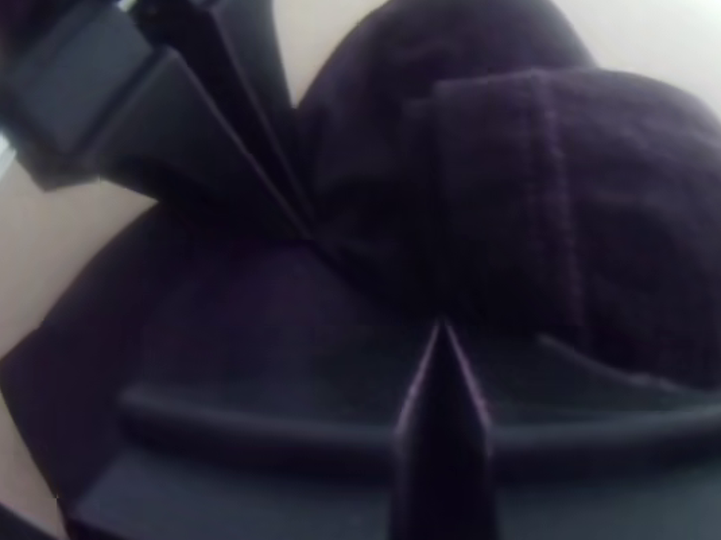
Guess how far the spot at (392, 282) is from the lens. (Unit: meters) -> Looks like 0.120 m.
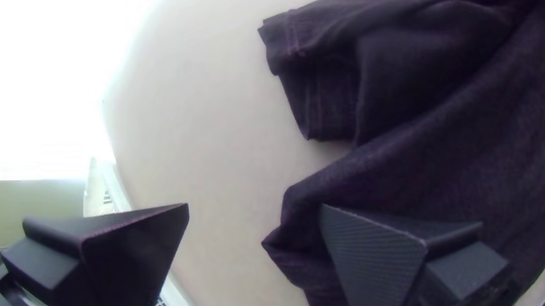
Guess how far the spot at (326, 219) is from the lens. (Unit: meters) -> Looks like 0.102 m.
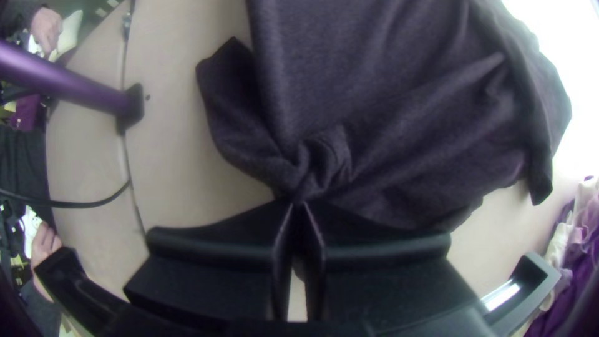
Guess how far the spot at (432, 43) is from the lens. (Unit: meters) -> Looks like 0.156 m.
